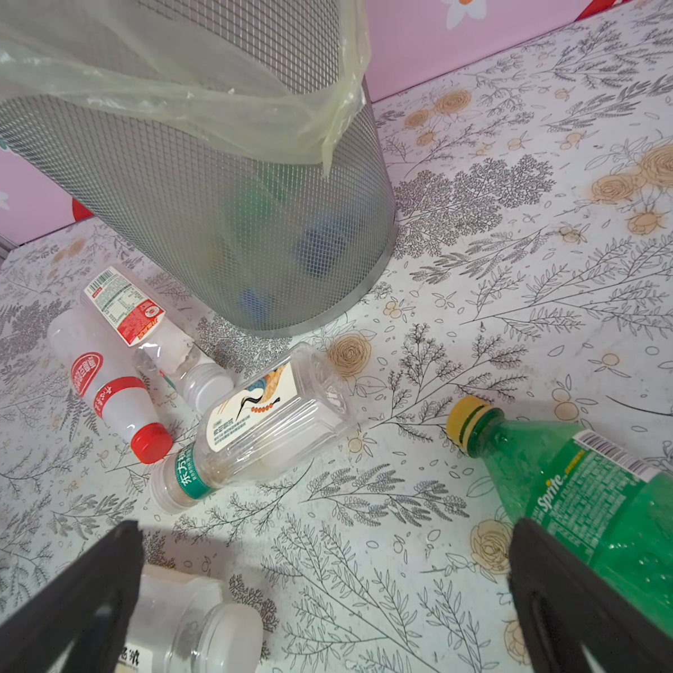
If this photo were rotated a full 360 degrees, would the green bottle at x=668, y=525 end up to the right or left of the red-capped bottle at x=114, y=396? Return JSON.
=> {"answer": "right"}
Is it true that the red-capped bottle at x=114, y=396 is anywhere but the left half of the image? Return JSON.
=> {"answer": "no"}
Would the part of the bin at x=202, y=174 survive a crop that discards the left half of the image? Return JSON.
=> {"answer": "no"}
Towing the red-capped bottle at x=114, y=396 and the green bottle at x=668, y=525 away from the lens together, is the red-capped bottle at x=114, y=396 the trailing one? Return JSON.
=> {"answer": "no"}
